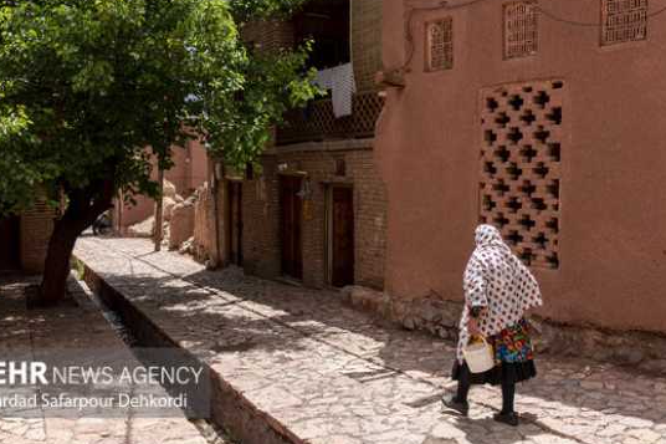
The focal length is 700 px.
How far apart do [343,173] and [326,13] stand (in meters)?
4.32

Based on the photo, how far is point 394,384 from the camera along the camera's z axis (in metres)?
6.92

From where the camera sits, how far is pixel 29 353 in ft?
28.0

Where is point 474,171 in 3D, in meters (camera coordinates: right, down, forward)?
(1.67, -0.60, 8.36)

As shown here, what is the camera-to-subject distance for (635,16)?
697cm

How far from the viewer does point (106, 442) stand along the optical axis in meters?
6.29

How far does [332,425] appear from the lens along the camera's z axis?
5747 millimetres

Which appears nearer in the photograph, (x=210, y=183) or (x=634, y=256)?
(x=634, y=256)

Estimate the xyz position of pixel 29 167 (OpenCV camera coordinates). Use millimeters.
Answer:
(-3752, -675, 8648)

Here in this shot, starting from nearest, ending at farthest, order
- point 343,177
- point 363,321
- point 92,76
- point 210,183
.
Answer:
point 92,76 < point 363,321 < point 343,177 < point 210,183

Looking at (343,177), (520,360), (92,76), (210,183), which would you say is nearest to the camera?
(520,360)

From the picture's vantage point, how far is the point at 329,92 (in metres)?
13.4

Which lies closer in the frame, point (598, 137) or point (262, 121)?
point (598, 137)

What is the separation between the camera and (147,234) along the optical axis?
96.2 ft

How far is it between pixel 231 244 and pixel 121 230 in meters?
14.1

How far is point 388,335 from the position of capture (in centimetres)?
927

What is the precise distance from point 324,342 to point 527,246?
2867 mm

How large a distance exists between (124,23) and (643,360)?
7149 mm

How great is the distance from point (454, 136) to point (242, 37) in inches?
377

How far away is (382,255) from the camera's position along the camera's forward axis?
11.7 meters

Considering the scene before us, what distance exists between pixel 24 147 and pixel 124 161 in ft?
5.52

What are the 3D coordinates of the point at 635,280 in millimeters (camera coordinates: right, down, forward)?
(2972, 574, 6957)

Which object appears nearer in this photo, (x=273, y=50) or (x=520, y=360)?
(x=520, y=360)
